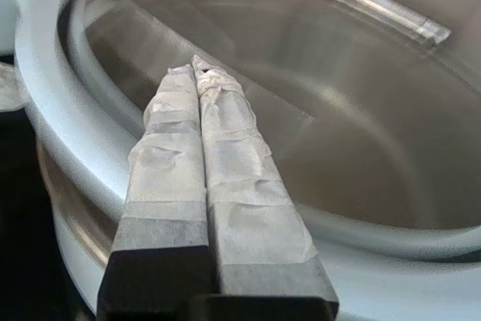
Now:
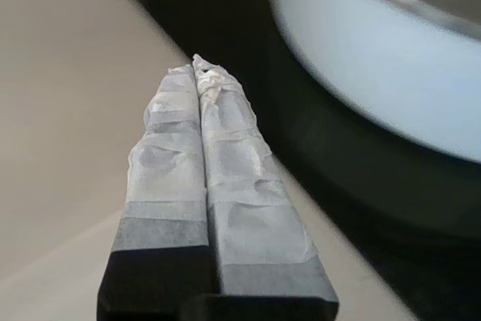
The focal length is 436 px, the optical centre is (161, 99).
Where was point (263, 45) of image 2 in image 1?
[39, 268]
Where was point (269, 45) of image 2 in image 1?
[46, 268]
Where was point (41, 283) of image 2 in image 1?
out of view
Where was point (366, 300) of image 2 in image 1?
out of view
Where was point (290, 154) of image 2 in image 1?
out of view
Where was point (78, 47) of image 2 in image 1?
out of view
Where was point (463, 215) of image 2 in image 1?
out of view
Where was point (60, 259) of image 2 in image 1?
out of view
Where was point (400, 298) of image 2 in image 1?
out of view
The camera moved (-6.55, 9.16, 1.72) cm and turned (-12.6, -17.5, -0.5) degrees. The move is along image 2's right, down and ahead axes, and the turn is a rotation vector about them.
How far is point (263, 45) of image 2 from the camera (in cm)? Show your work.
In image 1: (39, 268)
Lens distortion: small
Without the rotation = (39, 268) rotated by (12.6, 17.5, 0.5) degrees = (178, 160)
Disparity in y = 160 - 45 = 115 px
Pixels from centre = 160 - 99 = 61 px
Depth = (focal length * move down - pixels from centre * move ahead) / disparity = (436 * 9.16 - 61 * 1.72) / 115 = (3993.76 - 104.92) / 115 = 3888.84 / 115 = 33.8 cm
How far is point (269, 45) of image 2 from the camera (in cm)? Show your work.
In image 1: (46, 268)
Lens distortion: small
Without the rotation = (46, 268) rotated by (12.6, 17.5, 0.5) degrees = (184, 160)
Disparity in y = 160 - 45 = 115 px
Pixels from centre = 160 - 99 = 61 px
Depth = (focal length * move down - pixels from centre * move ahead) / disparity = (436 * 9.16 - 61 * 1.72) / 115 = (3993.76 - 104.92) / 115 = 3888.84 / 115 = 33.8 cm
